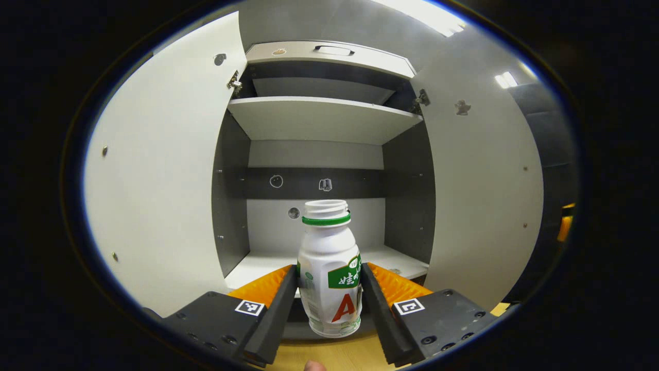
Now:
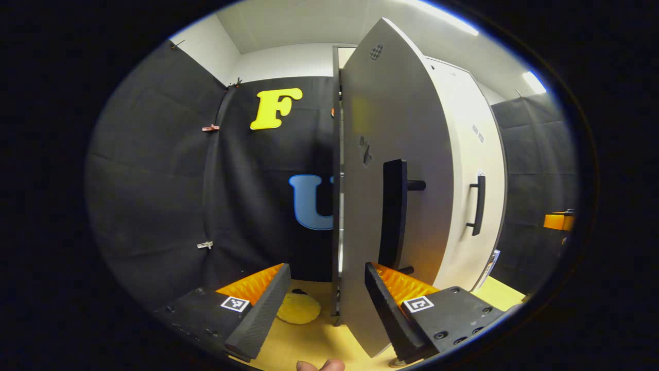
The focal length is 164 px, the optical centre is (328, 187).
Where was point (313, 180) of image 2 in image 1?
hidden
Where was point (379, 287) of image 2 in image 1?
on the gripper
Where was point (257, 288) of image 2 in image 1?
on the gripper
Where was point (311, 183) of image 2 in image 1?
hidden
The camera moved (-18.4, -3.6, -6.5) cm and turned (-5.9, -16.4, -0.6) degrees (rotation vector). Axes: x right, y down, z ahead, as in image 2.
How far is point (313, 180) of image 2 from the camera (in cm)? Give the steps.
Match in image 1: hidden, so can't triangulate
Depth: about 83.3 cm
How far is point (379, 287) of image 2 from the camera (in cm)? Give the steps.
Match in image 1: it moves with the camera, so can't triangulate
Depth: about 8.8 cm
